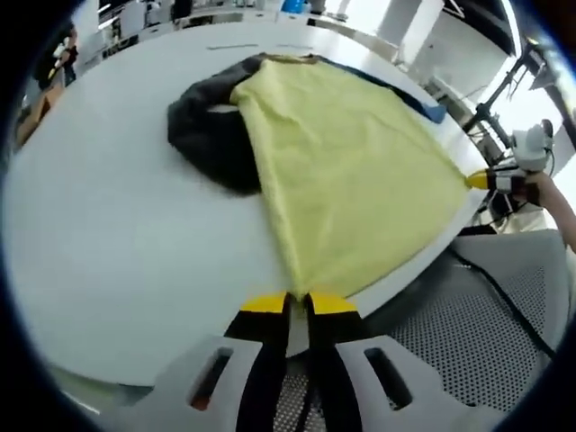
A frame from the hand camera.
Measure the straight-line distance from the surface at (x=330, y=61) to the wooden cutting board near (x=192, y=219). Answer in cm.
I don't see any wooden cutting board in this image.

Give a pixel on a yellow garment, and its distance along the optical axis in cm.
(x=346, y=171), 18.3 cm

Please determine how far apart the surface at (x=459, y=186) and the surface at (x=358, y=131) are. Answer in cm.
approximately 21.0 cm

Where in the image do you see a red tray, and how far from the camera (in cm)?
I can't answer that: there isn't a red tray in the photo.

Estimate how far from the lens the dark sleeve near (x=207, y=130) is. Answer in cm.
approximately 16.1 cm

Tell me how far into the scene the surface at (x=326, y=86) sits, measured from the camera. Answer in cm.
approximately 26.3 cm

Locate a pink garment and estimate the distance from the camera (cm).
I can't spot any pink garment.

